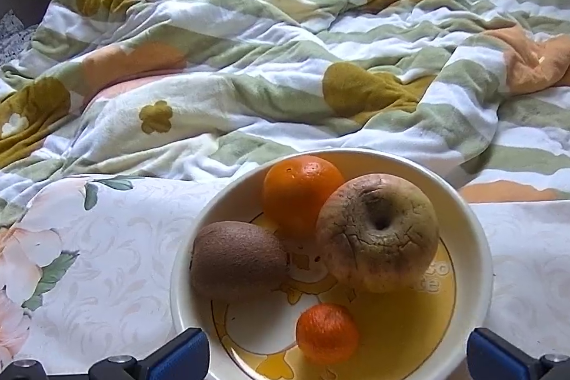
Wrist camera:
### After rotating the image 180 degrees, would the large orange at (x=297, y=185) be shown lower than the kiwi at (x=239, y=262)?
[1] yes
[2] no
[1] yes

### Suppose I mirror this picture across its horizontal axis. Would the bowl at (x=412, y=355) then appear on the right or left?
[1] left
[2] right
[2] right

